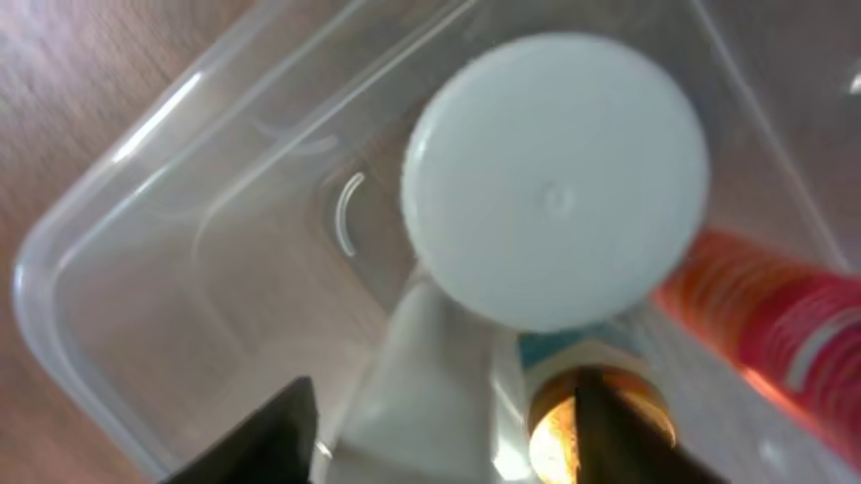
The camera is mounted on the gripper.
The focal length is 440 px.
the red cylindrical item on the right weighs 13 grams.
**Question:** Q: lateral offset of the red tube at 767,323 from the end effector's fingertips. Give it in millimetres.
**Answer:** 64 right

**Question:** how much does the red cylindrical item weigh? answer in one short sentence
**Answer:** it weighs 13 grams.

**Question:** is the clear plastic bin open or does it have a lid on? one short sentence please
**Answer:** the clear plastic bin is open.

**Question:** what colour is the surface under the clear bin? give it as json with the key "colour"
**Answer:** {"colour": "brown"}

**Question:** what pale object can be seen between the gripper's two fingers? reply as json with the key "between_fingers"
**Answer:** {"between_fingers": "white cylindrical object"}

